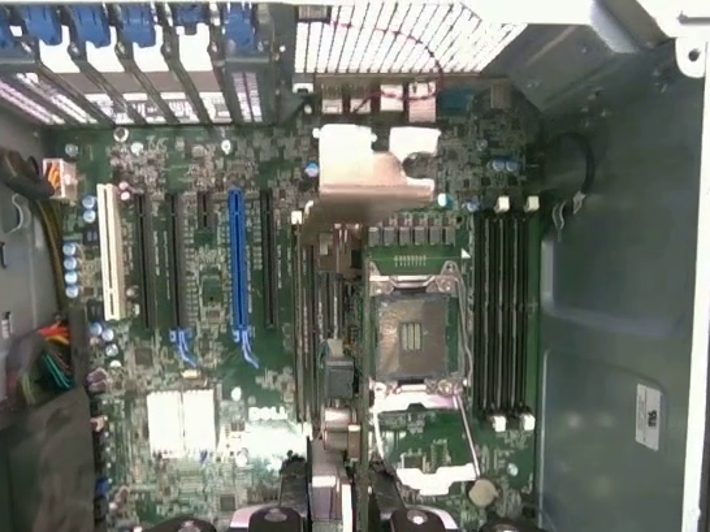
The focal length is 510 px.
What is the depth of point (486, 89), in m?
0.325
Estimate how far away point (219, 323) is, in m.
0.345
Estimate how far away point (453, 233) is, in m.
0.345
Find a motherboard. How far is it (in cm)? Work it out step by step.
Position in the image: (228, 319)
Endpoints: (91, 337), (537, 305)
Apparent span = √((537 - 91)² + (337 - 305)²) = 447 px
True span ≈ 30.4 cm
Distance from the camera = focal length · true span / apparent span = 510 · 30.4 / 447 = 34.7 cm
